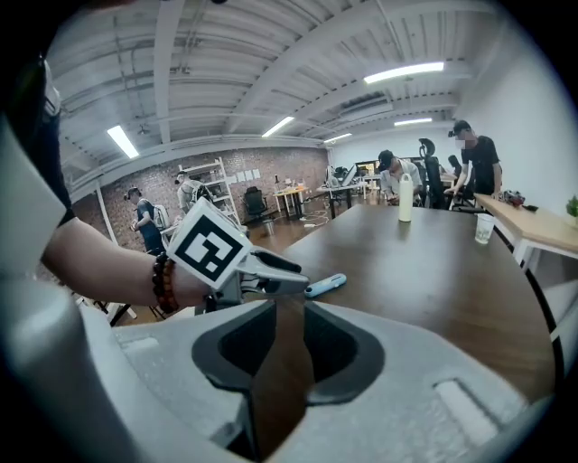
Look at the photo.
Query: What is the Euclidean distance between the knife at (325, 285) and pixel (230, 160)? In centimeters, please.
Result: 422.0cm
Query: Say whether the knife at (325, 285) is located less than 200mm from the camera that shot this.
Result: no
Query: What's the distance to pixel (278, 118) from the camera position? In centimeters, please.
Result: 317.9cm
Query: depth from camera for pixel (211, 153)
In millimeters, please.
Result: 3104mm
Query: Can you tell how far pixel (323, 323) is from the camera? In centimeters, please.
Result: 7.6cm
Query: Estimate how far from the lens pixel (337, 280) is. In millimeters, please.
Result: 298mm
